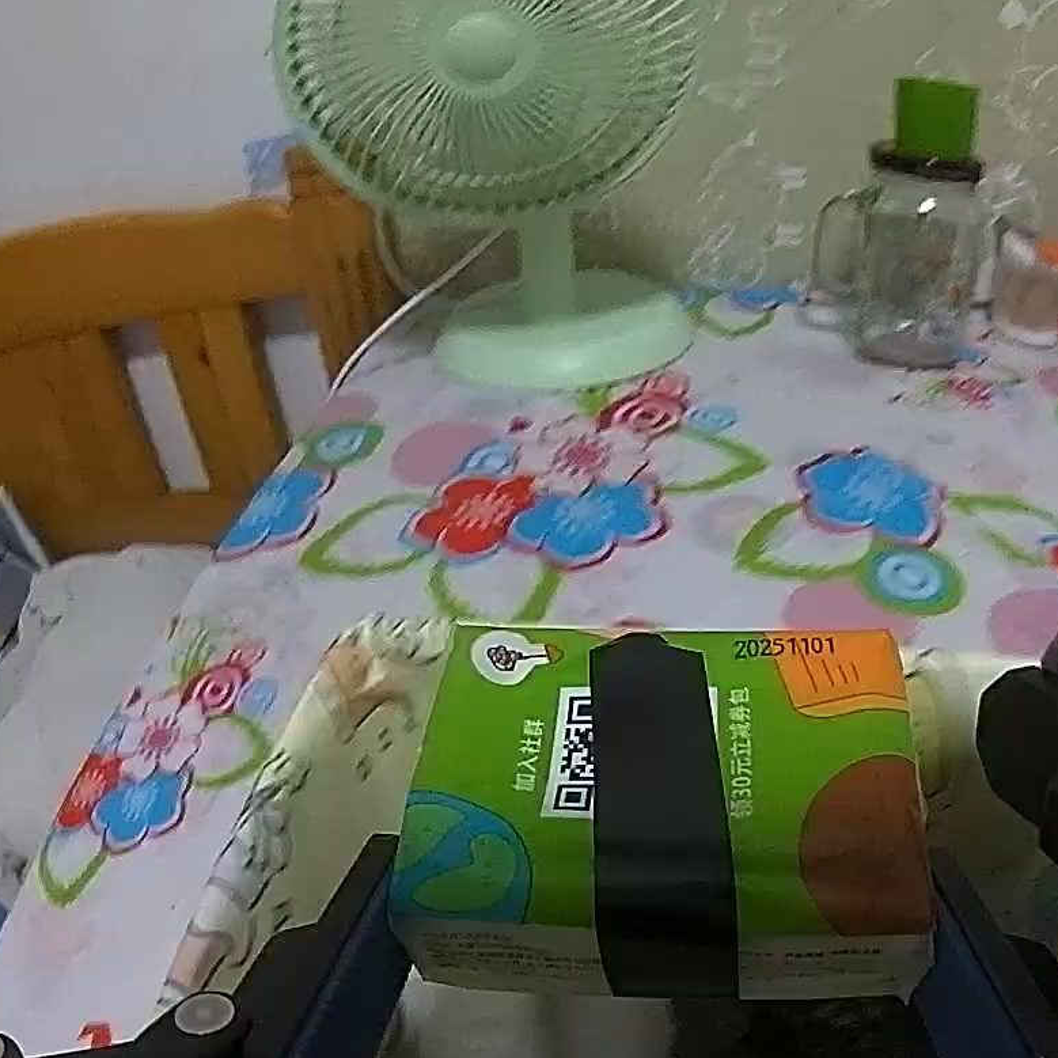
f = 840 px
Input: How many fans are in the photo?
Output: There is one fan.
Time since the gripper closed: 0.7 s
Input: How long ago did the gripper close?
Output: 0.7 s ago
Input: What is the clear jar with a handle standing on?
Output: The jar is standing on the table with the flowery cover.
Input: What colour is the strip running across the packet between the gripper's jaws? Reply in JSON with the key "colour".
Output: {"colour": "black"}
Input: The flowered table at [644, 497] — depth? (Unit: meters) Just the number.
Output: 0.397
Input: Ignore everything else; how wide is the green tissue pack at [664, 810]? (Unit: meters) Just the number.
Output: 0.070
